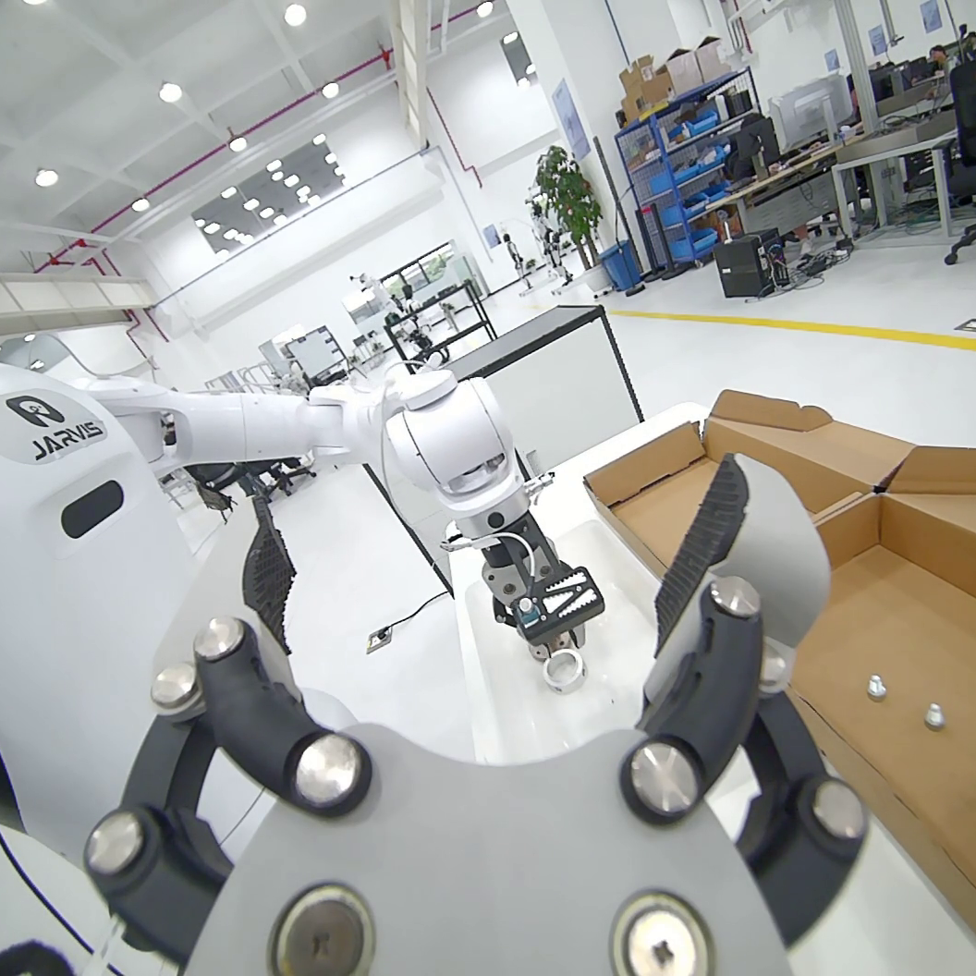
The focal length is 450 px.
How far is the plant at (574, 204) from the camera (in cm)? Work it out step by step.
Actual span ~ 49.1 cm
Endpoints: (555, 217), (592, 194)
Apparent span = sqrt((592 - 555)**2 + (217 - 194)**2) = 44 px
Depth = focal length * actual span / apparent span = 450 * 49.1 / 44 = 502.2 cm
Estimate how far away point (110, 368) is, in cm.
575.6
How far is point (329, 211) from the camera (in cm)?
603.8
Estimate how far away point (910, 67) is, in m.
3.057
